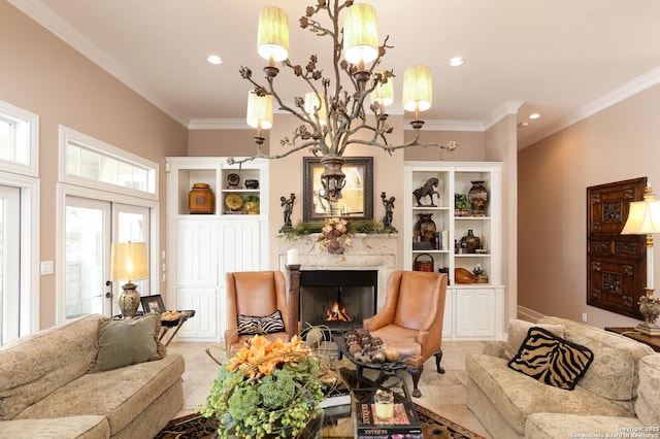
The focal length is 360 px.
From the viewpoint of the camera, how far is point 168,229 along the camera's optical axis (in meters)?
4.76

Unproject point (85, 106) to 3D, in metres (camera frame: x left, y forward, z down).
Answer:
(2.18, 3.20, -1.01)

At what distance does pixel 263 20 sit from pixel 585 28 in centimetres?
274

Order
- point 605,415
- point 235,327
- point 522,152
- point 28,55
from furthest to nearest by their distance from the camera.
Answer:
point 522,152, point 235,327, point 28,55, point 605,415

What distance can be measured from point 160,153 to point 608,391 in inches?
193

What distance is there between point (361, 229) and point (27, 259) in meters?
3.18

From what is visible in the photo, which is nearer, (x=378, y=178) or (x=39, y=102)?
(x=39, y=102)

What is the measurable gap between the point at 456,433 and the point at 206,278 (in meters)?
3.46

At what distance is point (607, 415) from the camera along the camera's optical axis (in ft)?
6.47

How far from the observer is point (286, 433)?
1.44m

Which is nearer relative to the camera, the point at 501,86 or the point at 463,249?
the point at 501,86

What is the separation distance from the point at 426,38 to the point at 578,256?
147 inches

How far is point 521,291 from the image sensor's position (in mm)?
6340

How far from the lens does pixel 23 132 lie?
2.60 m

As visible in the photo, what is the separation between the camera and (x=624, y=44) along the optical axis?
3131 mm

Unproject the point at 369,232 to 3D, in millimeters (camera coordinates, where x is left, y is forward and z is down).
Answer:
(-492, 4441, 160)

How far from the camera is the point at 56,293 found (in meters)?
2.87

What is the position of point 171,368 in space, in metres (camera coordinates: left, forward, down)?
(1.17, 2.66, 1.10)

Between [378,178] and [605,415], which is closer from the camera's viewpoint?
[605,415]

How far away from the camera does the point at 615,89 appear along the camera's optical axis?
403 centimetres

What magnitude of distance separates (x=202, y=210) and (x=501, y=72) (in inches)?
154

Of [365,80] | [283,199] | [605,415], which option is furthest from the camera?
[283,199]

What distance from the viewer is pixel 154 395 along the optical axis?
2.37m
